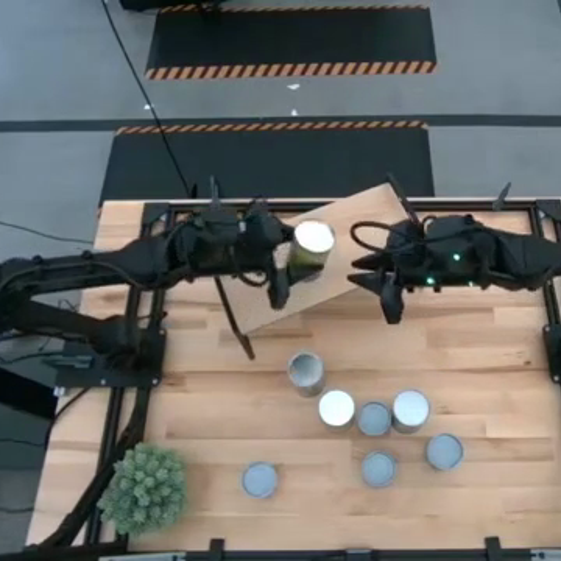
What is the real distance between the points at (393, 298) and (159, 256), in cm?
34.3
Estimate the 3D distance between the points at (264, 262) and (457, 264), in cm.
30.2
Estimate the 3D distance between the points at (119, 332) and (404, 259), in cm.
54.0
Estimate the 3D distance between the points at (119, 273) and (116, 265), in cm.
1.2
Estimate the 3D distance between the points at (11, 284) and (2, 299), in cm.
3.1
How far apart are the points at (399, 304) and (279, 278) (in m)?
0.188
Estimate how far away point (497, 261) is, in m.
0.701
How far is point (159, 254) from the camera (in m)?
0.721
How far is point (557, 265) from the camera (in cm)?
68.0
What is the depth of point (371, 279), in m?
0.770
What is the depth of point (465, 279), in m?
0.717
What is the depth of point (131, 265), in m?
0.708
